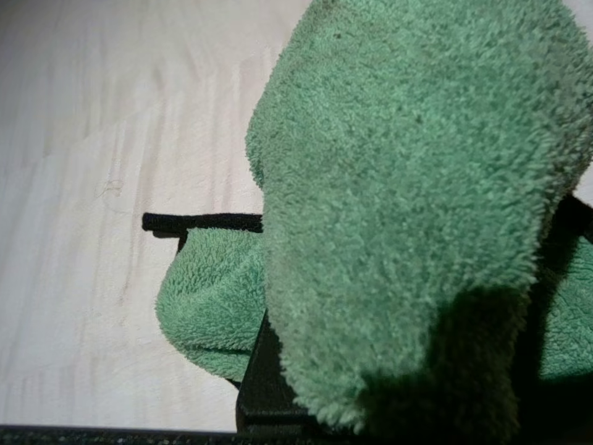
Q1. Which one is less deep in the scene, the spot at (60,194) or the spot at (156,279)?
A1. Going with the spot at (156,279).

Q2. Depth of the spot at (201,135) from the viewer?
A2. Looks like 19.5 centimetres.

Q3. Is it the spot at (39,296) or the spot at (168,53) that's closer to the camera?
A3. The spot at (39,296) sits closer.

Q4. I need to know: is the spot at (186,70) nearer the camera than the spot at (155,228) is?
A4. No.

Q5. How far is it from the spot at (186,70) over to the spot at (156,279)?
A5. Somewhere around 11.6 centimetres.

